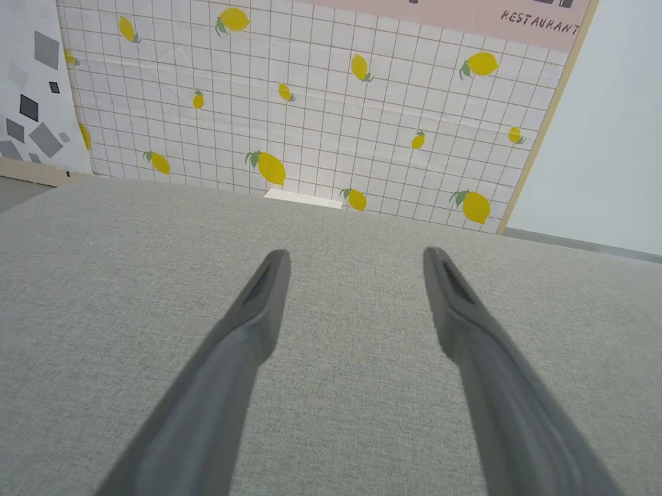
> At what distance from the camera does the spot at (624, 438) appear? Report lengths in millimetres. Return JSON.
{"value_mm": 209}
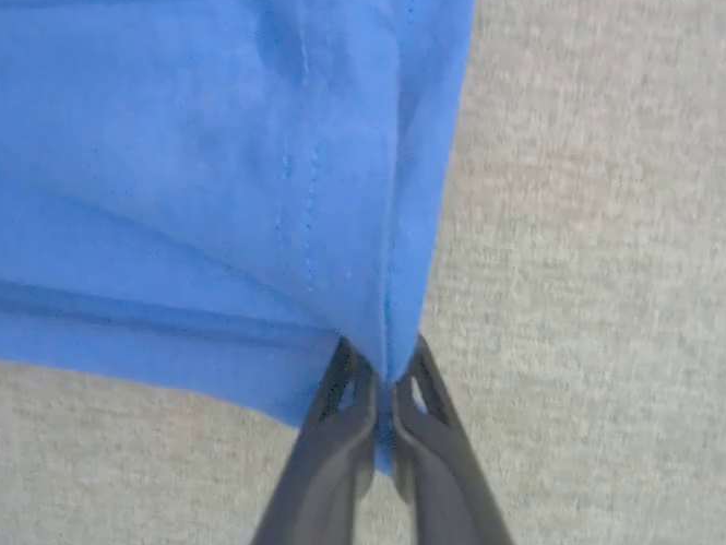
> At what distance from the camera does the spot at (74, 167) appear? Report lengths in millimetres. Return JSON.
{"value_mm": 121}
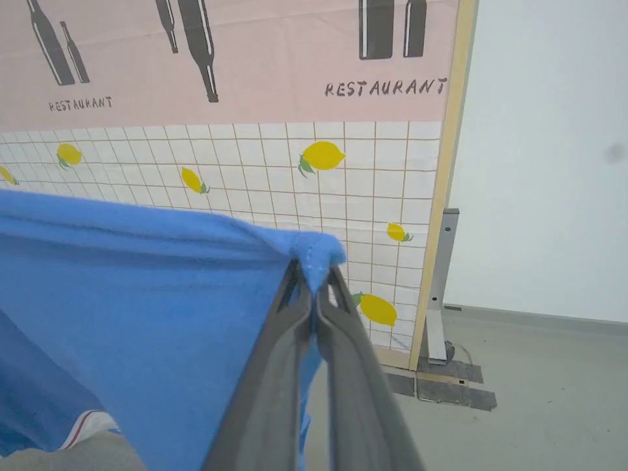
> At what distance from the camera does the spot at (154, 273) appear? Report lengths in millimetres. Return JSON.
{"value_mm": 134}
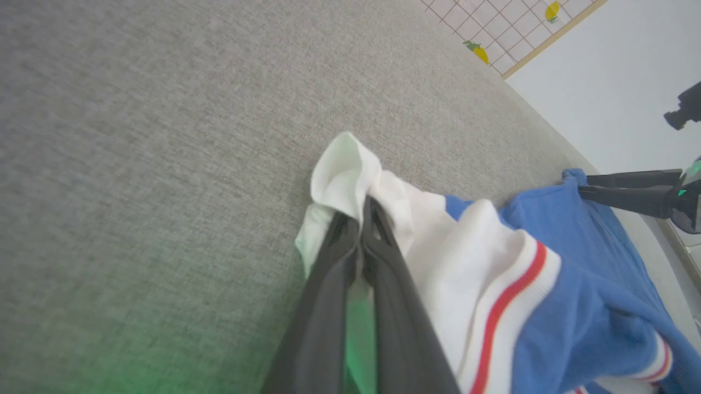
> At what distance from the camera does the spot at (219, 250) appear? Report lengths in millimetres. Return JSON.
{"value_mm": 78}
